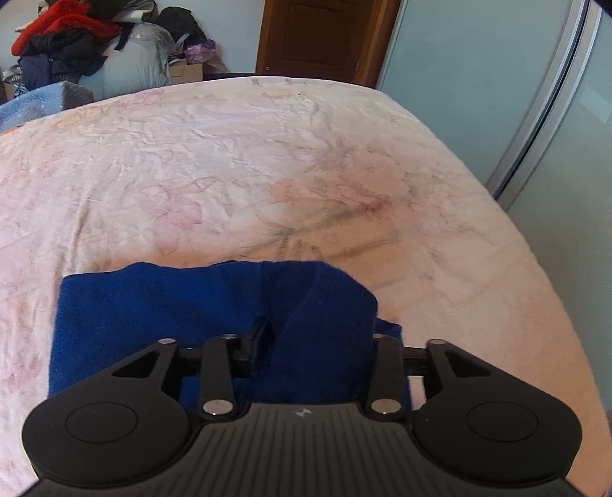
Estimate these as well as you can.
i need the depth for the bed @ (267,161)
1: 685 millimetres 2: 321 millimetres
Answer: 2: 321 millimetres
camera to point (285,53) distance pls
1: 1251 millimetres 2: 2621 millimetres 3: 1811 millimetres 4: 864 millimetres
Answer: 3: 1811 millimetres
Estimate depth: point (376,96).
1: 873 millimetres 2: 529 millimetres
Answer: 2: 529 millimetres
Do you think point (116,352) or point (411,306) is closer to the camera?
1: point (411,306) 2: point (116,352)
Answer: 2: point (116,352)
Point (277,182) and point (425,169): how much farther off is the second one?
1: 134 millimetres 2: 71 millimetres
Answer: 2: 71 millimetres
